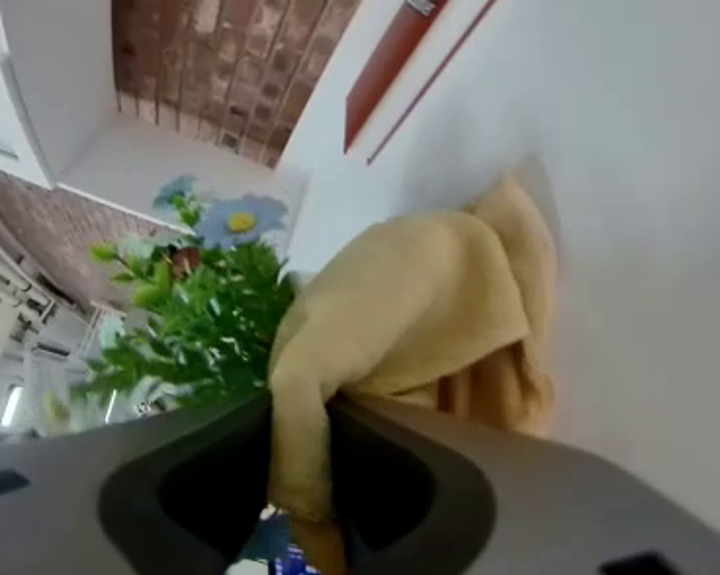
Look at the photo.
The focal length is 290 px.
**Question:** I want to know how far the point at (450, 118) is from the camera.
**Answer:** 8.7 in

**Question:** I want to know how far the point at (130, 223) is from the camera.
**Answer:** 40.0 in

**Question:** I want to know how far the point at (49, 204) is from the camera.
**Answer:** 35.7 in

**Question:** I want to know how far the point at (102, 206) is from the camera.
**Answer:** 35.6 in

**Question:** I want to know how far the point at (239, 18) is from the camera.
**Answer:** 14.9 in

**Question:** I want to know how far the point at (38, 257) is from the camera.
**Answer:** 61.6 in

